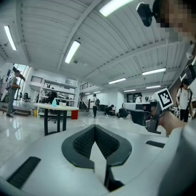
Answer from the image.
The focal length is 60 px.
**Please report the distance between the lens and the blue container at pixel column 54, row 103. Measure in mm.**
The depth is 841 mm.

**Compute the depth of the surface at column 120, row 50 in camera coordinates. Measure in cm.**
Estimated at 175.2 cm.

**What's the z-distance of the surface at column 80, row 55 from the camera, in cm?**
Around 212.2 cm.

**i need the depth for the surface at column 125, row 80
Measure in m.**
Somewhere near 3.980 m.

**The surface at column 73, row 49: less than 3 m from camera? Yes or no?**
yes

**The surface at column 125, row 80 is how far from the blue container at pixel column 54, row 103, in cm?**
Roughly 439.4 cm in a straight line.

